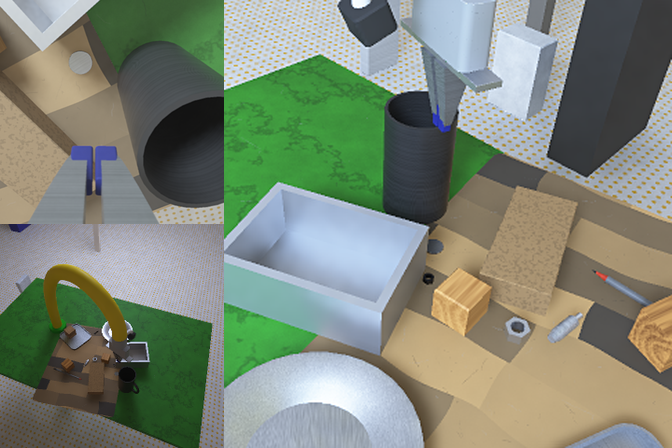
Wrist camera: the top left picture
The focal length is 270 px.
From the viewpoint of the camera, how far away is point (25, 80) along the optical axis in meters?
0.230

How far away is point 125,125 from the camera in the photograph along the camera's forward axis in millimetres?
256

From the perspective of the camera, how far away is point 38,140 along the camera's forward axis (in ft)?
0.734

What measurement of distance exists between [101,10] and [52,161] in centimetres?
13.3

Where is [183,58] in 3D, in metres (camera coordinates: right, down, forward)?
(0.045, -0.034, 0.172)

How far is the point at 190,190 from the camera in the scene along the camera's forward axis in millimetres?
160

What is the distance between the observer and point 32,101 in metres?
0.238

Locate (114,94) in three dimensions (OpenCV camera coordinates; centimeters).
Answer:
(0.2, -1.6, 24.2)

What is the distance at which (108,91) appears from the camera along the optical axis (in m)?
0.240

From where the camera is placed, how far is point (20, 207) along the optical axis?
0.292 m

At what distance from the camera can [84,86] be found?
237 millimetres

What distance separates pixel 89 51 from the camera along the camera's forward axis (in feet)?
0.733

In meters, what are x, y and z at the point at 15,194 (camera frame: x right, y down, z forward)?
(-0.103, 0.089, 0.284)
